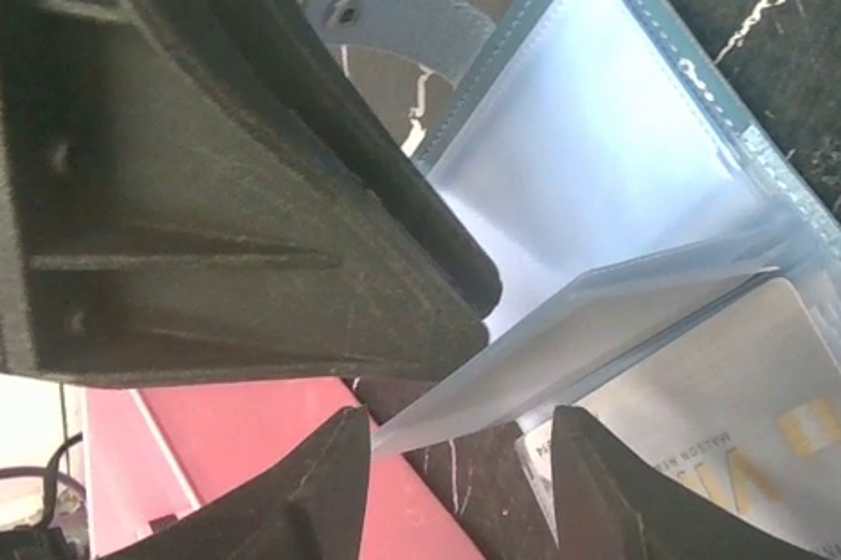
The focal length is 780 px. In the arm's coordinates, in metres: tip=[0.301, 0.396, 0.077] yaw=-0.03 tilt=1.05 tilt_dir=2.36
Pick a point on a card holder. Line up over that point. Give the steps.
Card holder: pixel (604, 164)
Where the gripper would land: (586, 369)
Offset right in the picture ≈ -0.003 m
Offset up in the picture ≈ 0.045 m
Picture right, in the arm's axes = (cos(yaw), sin(yaw)) = (cos(-0.03), sin(-0.03)) = (1.000, -0.030)
Picture up, in the arm's axes = (-sin(yaw), cos(yaw)) = (0.030, 1.000)
Move = offset right · picture right + offset up · picture up = -0.003 · (1.000, -0.030) + 0.045 · (0.030, 1.000) = (-0.002, 0.045) m
Goal = tip + move = (0.301, 0.396) + (-0.002, 0.045) = (0.299, 0.441) m
Distance to move = √((-0.002)² + 0.045²) = 0.045 m
Lined up before moving (within 0.02 m)? 0.045 ≥ 0.02, so no
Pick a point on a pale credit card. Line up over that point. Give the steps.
Pale credit card: pixel (735, 411)
Where the gripper would land: (586, 369)
Offset right in the picture ≈ 0.028 m
Offset up in the picture ≈ -0.005 m
Picture right, in the arm's axes = (cos(yaw), sin(yaw)) = (cos(-0.03), sin(-0.03)) = (1.000, -0.030)
Picture up, in the arm's axes = (-sin(yaw), cos(yaw)) = (0.030, 1.000)
Move = offset right · picture right + offset up · picture up = 0.028 · (1.000, -0.030) + (-0.005) · (0.030, 1.000) = (0.028, -0.006) m
Goal = tip + move = (0.301, 0.396) + (0.028, -0.006) = (0.329, 0.390) m
Distance to move = √(0.028² + (-0.006)²) = 0.029 m
Lined up before moving (within 0.02 m)? 0.029 ≥ 0.02, so no
